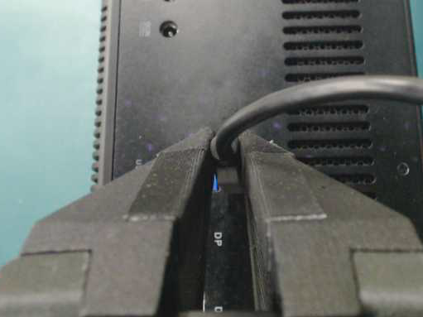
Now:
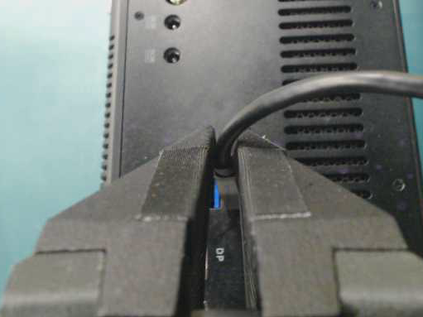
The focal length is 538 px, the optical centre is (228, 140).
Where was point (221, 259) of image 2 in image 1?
[219, 244]
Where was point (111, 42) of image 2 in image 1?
[103, 13]
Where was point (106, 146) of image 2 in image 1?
[98, 125]
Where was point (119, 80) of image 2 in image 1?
[112, 54]
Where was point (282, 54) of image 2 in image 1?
[285, 30]
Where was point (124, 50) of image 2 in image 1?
[118, 22]
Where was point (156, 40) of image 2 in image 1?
[152, 13]
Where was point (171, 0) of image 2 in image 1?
out of view
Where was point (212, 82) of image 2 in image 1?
[210, 58]
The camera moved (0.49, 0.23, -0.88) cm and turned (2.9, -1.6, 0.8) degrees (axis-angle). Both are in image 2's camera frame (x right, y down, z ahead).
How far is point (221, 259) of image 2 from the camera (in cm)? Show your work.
In image 1: (219, 244)
Lens distortion: small
Without the rotation = (219, 244) rotated by (-2.9, 1.6, -0.8) degrees = (236, 273)
Disparity in x = 236 − 221 = 15 px
Pixels from centre = 236 − 228 = 8 px
Depth = (focal length × move right − pixels from centre × move ahead) ÷ disparity = (538 × 0.49 − 8 × (-0.88)) ÷ 15 = (263.62 − (-7.04)) ÷ 15 = 270.66 ÷ 15 = 18.0 cm
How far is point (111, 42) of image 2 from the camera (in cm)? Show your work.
In image 1: (103, 13)
Lens distortion: small
Without the rotation = (103, 13) rotated by (-2.9, 1.6, -0.8) degrees = (118, 44)
Disparity in x = 118 − 111 = 7 px, too small to triangulate
Depth ≈ 21.1 cm
